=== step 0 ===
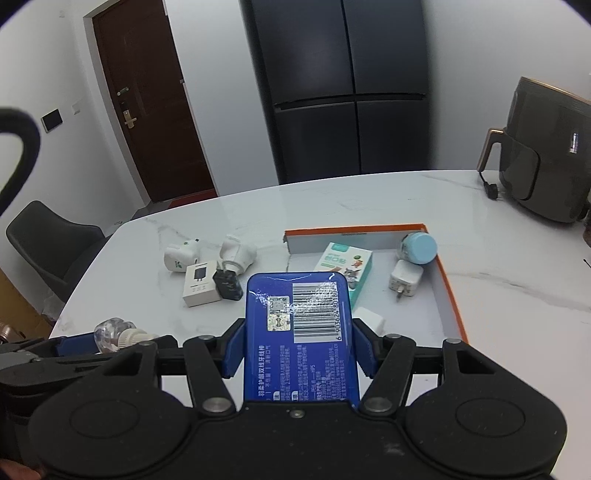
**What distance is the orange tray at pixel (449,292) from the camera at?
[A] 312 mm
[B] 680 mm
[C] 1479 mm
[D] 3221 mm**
A

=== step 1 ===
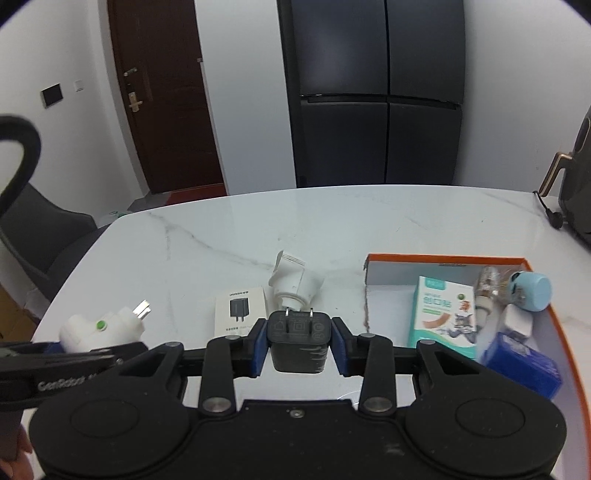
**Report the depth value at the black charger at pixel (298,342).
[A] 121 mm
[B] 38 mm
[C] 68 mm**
A

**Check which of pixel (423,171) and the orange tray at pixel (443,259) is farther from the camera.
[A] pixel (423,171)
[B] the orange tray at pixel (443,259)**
A

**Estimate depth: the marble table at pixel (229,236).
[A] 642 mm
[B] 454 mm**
B

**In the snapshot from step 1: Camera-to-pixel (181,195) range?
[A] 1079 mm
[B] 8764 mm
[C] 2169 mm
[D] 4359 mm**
C

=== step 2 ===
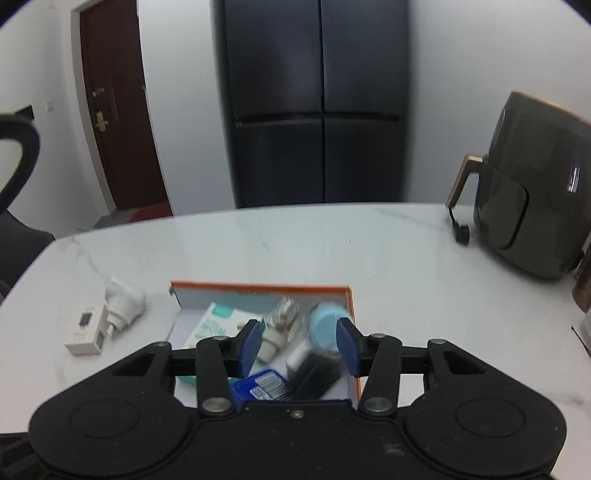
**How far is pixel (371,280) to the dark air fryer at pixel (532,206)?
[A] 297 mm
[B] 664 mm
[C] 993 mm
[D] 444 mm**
A

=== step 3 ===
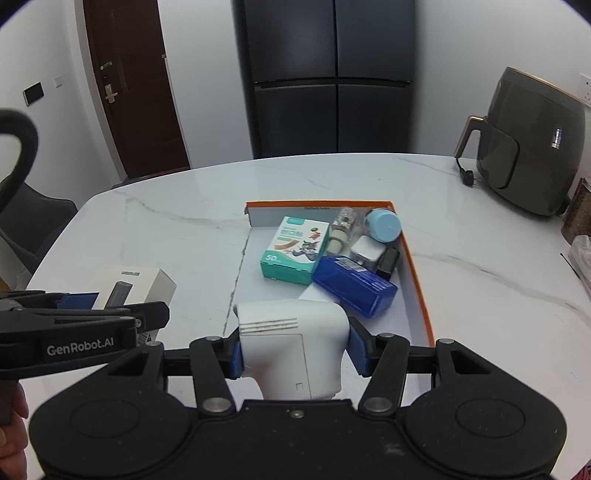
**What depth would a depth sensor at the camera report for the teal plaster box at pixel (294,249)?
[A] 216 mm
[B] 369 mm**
B

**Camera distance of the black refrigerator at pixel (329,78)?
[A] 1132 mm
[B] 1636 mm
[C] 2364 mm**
A

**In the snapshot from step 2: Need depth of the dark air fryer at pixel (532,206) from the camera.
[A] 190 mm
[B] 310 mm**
B

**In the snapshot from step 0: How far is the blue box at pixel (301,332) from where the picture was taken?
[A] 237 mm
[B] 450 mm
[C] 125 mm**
C

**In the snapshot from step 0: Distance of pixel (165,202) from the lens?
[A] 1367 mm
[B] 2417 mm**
B

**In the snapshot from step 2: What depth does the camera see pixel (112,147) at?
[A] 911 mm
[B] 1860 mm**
B

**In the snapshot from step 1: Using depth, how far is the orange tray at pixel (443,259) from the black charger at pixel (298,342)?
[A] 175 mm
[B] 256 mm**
B

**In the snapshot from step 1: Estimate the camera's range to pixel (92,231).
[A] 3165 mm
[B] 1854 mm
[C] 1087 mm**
C

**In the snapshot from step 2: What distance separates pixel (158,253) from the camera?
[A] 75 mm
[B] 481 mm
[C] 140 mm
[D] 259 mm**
B

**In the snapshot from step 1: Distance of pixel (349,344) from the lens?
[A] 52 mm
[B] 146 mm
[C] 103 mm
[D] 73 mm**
C

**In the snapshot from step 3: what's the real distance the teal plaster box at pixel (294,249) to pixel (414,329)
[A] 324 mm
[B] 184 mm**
B

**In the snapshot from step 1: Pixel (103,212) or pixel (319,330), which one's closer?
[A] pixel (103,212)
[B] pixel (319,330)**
B

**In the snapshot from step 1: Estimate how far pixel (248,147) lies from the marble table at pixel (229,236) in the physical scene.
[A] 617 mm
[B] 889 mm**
B

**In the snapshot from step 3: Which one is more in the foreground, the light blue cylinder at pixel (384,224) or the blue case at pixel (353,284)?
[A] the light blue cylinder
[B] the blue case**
B

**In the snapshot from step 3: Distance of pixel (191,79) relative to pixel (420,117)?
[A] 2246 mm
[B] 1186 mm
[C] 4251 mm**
B

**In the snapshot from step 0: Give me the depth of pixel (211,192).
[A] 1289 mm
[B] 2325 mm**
B

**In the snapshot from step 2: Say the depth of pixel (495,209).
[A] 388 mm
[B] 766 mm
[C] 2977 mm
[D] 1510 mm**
A

